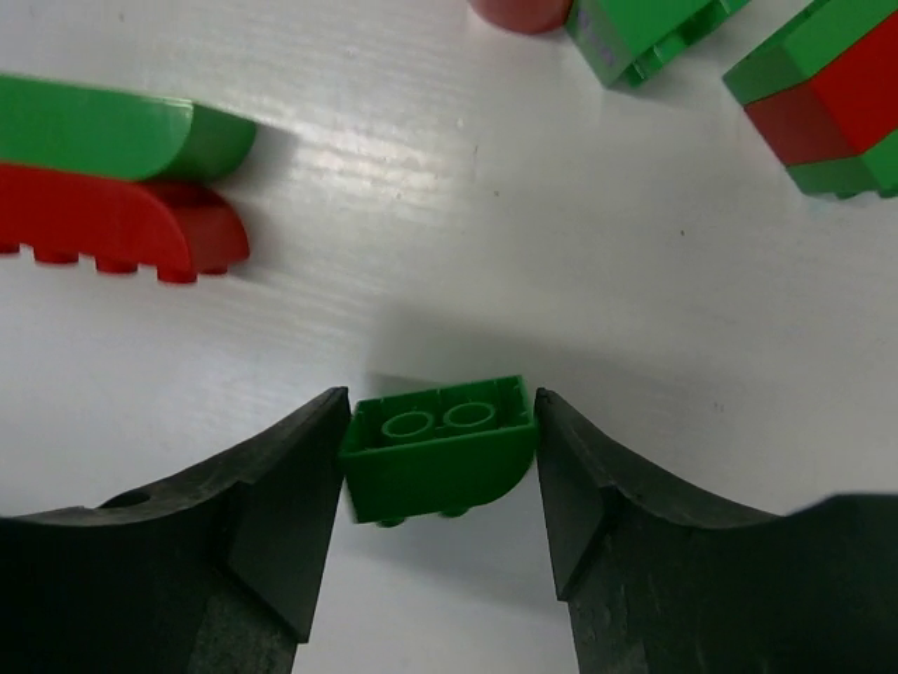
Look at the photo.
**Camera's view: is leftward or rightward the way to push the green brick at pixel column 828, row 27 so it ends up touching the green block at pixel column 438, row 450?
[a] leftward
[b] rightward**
a

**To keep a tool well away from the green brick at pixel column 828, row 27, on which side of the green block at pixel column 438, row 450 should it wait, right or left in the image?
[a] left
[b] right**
a

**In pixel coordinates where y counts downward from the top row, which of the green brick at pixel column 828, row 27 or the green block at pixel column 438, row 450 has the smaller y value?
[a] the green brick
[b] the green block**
a

